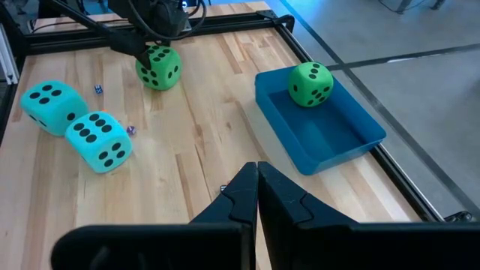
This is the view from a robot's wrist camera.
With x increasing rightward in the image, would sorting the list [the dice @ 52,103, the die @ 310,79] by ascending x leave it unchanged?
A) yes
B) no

A

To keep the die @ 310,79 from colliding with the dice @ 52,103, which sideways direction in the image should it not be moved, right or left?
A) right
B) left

B

